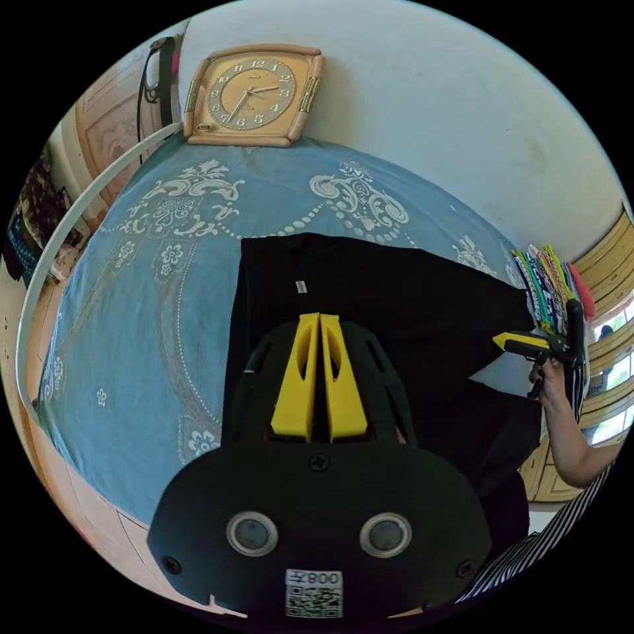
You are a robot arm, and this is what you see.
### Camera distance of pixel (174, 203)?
around 10.3 inches

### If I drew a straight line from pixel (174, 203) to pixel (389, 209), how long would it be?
around 19.1 inches

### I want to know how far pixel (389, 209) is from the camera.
around 15.2 inches

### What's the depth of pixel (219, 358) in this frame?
around 8.0 inches

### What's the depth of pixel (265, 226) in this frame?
around 11.2 inches

